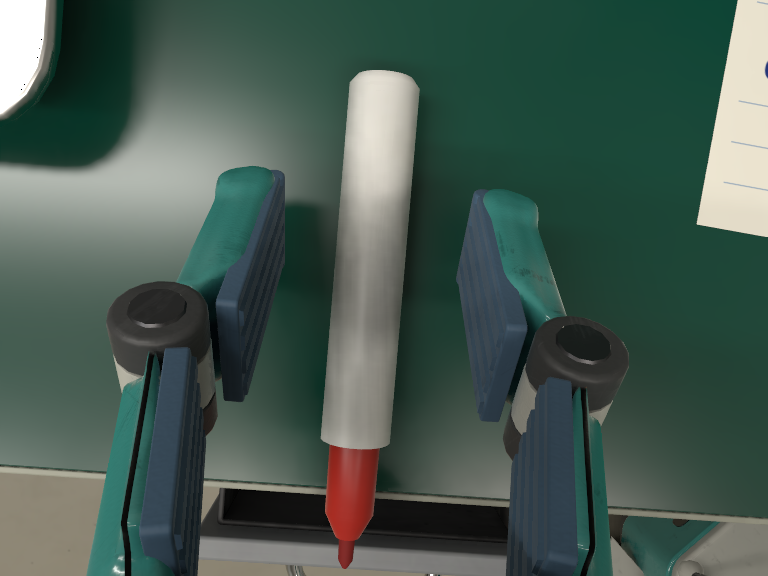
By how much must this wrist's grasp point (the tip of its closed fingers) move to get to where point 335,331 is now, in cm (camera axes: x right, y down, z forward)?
(-0.9, 1.5, 2.1)

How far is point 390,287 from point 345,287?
11mm

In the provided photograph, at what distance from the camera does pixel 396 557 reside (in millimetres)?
436

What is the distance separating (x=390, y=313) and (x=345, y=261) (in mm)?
16

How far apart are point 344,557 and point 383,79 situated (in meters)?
0.114

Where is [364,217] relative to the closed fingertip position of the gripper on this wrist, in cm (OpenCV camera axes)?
(-0.2, -1.1, 1.7)

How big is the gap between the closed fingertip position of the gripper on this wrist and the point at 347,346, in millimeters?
27

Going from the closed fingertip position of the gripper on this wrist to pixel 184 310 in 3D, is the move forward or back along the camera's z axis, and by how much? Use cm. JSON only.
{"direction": "back", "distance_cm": 3.6}

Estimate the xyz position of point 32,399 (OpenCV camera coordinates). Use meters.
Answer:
(-0.089, 0.028, 0.167)

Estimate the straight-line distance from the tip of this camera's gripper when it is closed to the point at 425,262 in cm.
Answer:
3.7

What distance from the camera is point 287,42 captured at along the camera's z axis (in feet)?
0.548

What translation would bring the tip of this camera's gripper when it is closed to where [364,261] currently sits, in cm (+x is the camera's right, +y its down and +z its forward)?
(-0.2, -0.1, 1.7)

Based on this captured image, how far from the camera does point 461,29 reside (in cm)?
16.9

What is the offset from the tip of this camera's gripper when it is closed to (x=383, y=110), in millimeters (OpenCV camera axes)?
(2, -36, 16)

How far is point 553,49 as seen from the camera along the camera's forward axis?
0.170 meters

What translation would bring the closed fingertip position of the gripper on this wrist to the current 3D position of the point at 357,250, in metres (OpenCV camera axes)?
(-0.004, -0.004, 0.017)

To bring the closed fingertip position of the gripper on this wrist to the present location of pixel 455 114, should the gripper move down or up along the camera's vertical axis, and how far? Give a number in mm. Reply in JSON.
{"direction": "up", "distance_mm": 40}

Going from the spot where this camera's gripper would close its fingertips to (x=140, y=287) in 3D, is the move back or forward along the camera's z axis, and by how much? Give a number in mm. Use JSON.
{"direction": "back", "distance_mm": 32}

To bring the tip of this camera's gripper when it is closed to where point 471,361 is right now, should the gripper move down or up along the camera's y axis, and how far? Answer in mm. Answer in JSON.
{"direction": "down", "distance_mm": 19}

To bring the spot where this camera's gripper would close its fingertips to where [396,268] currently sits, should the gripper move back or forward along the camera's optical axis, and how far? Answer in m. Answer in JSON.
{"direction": "forward", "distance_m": 0.020}
